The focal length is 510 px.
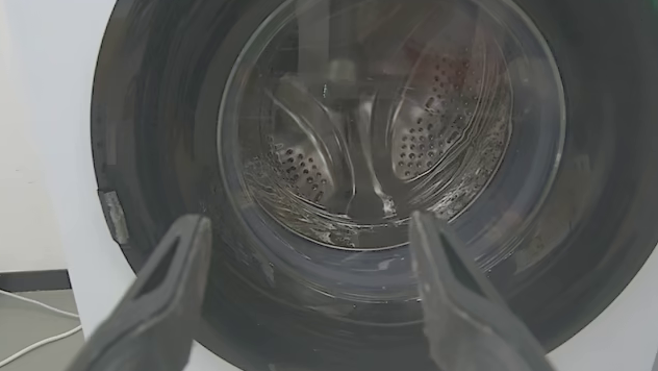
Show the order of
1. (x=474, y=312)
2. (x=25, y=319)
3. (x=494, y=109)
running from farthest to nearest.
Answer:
(x=25, y=319) > (x=494, y=109) > (x=474, y=312)

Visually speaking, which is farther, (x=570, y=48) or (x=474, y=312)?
(x=570, y=48)

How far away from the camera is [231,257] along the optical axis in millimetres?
469

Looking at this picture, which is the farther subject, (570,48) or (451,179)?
(451,179)

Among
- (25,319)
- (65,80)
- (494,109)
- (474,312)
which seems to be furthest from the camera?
(25,319)

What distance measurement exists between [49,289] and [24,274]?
6.2 cm

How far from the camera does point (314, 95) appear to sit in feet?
1.575

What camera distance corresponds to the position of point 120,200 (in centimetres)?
42.1

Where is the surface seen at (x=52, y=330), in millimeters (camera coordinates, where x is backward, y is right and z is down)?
(-1010, -559, 294)

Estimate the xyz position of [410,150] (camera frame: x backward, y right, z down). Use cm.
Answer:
(-51.6, 8.1, -3.5)

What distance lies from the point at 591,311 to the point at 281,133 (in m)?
0.336

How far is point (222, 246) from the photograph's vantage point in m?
0.454

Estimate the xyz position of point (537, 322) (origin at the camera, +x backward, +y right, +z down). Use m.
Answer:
(-0.479, 0.196, 0.129)

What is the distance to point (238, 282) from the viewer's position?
470 mm

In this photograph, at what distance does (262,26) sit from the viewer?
1.369 feet

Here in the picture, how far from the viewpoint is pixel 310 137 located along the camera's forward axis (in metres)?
0.499

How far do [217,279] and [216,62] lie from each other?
0.187 m

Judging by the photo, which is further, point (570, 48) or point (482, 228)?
point (482, 228)

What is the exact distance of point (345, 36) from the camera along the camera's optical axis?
1.478 feet

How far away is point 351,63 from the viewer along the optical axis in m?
0.466

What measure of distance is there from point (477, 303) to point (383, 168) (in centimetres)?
44.6

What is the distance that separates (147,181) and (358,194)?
0.692 feet

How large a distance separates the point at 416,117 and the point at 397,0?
115 millimetres
